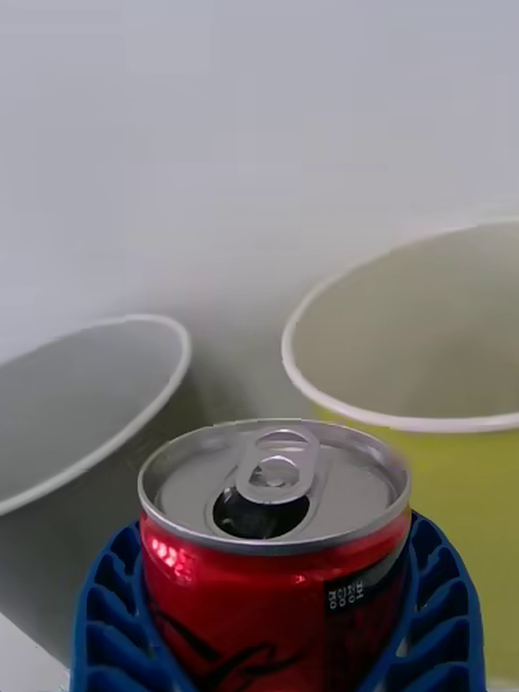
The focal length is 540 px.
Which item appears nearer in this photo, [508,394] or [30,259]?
[508,394]

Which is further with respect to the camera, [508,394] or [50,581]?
[508,394]

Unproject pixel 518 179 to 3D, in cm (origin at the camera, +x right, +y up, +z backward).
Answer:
(16.4, 10.6, -33.3)

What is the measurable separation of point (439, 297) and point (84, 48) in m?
0.281

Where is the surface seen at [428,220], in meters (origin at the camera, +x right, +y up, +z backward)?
(0.113, 0.084, -0.356)

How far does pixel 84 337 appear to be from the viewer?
0.422m

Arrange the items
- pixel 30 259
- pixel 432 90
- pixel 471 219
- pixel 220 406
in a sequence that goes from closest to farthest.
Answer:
pixel 432 90, pixel 471 219, pixel 30 259, pixel 220 406

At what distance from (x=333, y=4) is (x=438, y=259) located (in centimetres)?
16.2

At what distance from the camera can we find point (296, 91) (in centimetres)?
33.2

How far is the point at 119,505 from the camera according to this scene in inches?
11.55

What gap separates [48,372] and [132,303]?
8.4 centimetres

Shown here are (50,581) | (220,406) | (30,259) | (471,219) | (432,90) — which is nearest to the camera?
(50,581)

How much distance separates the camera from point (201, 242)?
392mm

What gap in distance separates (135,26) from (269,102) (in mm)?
95

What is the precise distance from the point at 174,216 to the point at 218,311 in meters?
0.080

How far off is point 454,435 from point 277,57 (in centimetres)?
25.1

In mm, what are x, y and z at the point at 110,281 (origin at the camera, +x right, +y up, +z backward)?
(-115, 50, -423)

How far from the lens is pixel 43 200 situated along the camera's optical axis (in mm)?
402

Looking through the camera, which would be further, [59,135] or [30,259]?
[30,259]

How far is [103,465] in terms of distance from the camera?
27.4 cm

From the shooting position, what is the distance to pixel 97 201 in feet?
1.286

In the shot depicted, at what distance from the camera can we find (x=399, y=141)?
1.093ft

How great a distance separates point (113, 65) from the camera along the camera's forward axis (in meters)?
0.349
